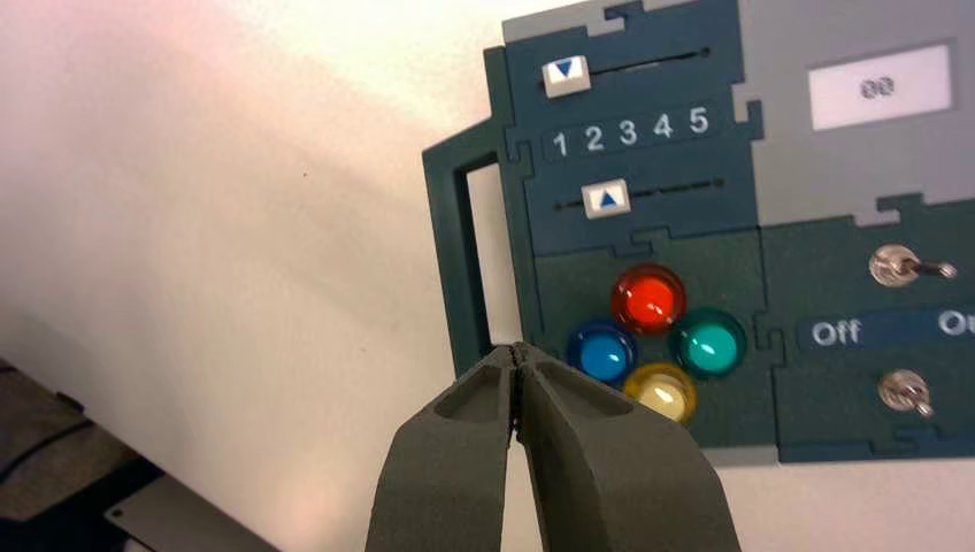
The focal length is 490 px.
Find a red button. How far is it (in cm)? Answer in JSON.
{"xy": [649, 299], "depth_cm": 21.5}
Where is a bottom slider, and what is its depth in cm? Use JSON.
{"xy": [607, 198], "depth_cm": 20.8}
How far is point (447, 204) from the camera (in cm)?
23.8
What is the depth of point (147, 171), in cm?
37.0
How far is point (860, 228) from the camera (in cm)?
20.4
